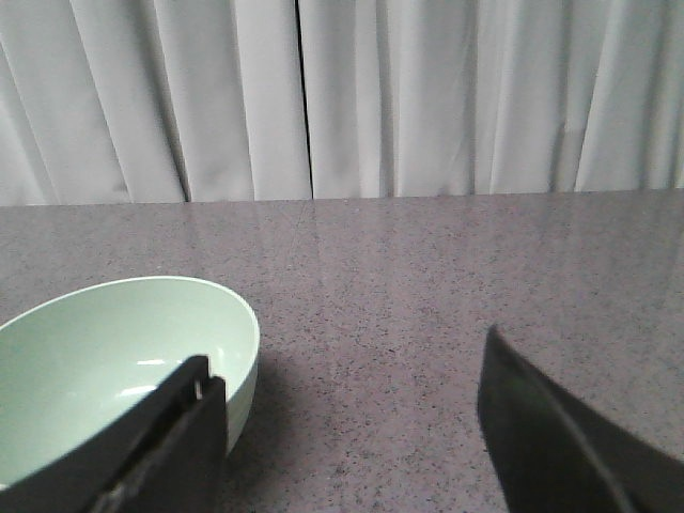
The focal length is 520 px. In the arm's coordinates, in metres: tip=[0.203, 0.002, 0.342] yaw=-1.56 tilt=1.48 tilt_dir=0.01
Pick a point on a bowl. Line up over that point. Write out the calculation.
Bowl: pixel (83, 355)
Where the gripper would land: below the image
Offset right in the image ≈ -0.222 m
Offset up in the image ≈ 0.250 m
Image right, in the arm's axes = (cos(yaw), sin(yaw)) = (cos(-1.56), sin(-1.56)) = (0.011, -1.000)
Image up, in the arm's axes = (-sin(yaw), cos(yaw)) = (1.000, 0.011)
Move = offset right * image right + offset up * image up = -0.222 * (0.011, -1.000) + 0.250 * (1.000, 0.011) = (0.248, 0.225) m
Target = tip + move = (0.203, 0.002) + (0.248, 0.225) = (0.451, 0.227) m
Distance to move = sqrt(0.248^2 + 0.225^2) = 0.335 m
Already lined up (within 0.02 m)? 0.335 >= 0.02, so no
